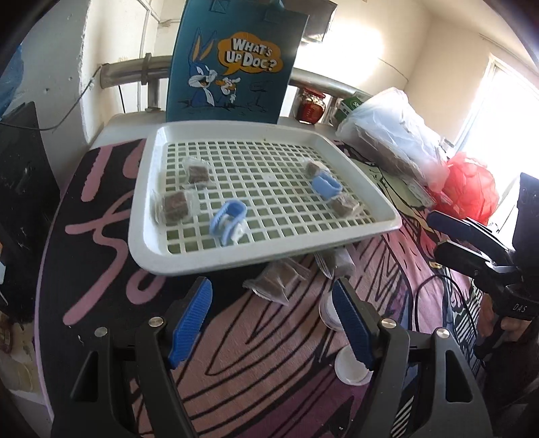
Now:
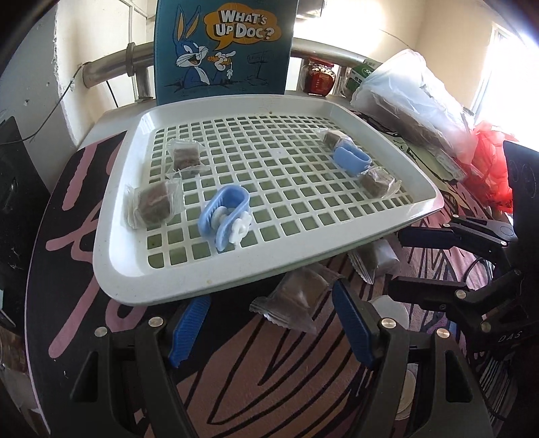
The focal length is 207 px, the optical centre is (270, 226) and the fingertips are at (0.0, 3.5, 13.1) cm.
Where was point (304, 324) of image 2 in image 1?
[281, 300]
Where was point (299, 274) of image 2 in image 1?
[277, 265]
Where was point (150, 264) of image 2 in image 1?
[169, 251]
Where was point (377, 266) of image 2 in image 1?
[336, 267]
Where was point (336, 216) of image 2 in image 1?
[308, 229]
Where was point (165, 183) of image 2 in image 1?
[184, 192]
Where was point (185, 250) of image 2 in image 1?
[196, 243]
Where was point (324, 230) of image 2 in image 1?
[298, 237]
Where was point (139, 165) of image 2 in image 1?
[157, 173]
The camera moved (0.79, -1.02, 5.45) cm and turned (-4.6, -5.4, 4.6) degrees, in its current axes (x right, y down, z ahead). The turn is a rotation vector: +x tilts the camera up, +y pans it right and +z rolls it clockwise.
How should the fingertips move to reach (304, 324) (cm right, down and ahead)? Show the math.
Same point in image 1: (281, 300)
Lens distortion: too large to triangulate
Depth by eye ≈ 10.8 cm
Right of the camera ≈ 1.9 cm
Down from the camera ≈ 5.6 cm
From the fingertips = (right, down, depth) − fingertips = (1.9, 5.6, 10.8) − (0.0, 3.5, 13.1) = (1.9, 2.1, -2.3) cm
Between the fingers? maybe
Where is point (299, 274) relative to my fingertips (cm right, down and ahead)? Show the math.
Same point in image 1: (277, 265)
Lens distortion: small
With the camera's turn undone = (277, 265) rotated by (4.6, 5.4, -4.6) degrees = (299, 247)
Disparity in y = 247 − 274 = -27 px
Pixels from centre = 247 − 226 = 21 px
Depth = (focal length × move down − pixels from centre × move ahead) ÷ disparity = (207 × (-1.02) − 21 × 5.45) ÷ (-27) = (-211.14 − 114.45) ÷ (-27) = -325.59 ÷ (-27) = 12.1 cm
Right of the camera = (x − centre x) × depth ÷ focal length = (299 − 270) × 12.1 ÷ 207 = 1.7 cm
Down from the camera = (y − centre y) × depth ÷ focal length = (274 − 226) × 12.1 ÷ 207 = 2.8 cm
From the fingertips = (right, down, depth) − fingertips = (1.7, 2.8, 12.1) − (0.0, 3.5, 13.1) = (1.7, -0.7, -1.0) cm
Between the fingers? yes
